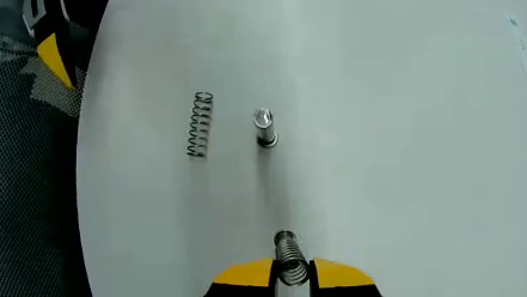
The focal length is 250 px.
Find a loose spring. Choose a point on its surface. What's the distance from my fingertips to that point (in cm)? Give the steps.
Where the fingertips would meet: pixel (302, 257), depth ≈ 12.5 cm
Loose spring: pixel (198, 123), depth ≈ 19.3 cm
Forward = object depth - fingertip depth = 19.3 - 12.5 = 6.8 cm
Right of the fingertips ≈ -8.1 cm
Down from the fingertips ≈ -7.6 cm
Distance = √(forward² + right² + down²) = √(6.8² + (-8.1)² + (-7.6)²) = 13.0 cm
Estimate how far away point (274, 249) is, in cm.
18.3
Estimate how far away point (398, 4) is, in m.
0.23
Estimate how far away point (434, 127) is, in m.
0.21
